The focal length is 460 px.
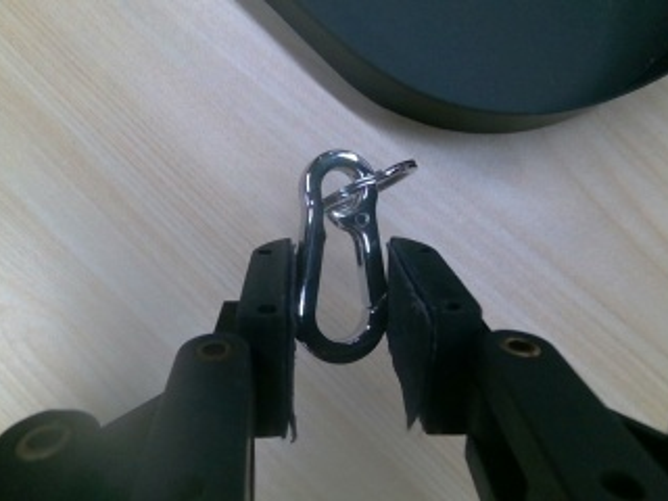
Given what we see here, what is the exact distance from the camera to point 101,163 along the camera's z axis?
16.2cm

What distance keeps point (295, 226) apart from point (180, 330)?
5.8 cm

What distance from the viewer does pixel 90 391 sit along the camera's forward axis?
0.17m

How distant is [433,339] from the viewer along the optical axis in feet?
0.25

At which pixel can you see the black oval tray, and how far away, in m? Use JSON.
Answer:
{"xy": [506, 63], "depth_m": 0.161}

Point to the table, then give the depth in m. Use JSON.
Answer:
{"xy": [17, 209], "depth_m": 0.163}

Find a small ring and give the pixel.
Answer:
[372, 180]

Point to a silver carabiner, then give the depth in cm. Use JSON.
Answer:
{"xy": [339, 251], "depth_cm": 16.5}

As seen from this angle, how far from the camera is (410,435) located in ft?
0.55

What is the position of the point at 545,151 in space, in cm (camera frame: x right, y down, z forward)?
(7.4, -3.5, 16.3)

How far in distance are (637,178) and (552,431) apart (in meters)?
0.14

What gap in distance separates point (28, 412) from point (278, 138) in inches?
5.59

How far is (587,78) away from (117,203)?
17.2cm

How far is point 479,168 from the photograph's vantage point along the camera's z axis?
0.537 feet

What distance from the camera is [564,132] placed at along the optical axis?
16.3 cm

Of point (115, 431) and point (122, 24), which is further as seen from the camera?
point (122, 24)

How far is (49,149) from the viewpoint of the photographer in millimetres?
162

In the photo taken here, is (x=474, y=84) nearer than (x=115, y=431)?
No

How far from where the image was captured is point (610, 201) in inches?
6.48

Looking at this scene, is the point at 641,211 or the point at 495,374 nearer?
the point at 495,374

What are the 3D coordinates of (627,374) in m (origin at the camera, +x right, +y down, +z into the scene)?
(0.103, 0.044, 0.167)
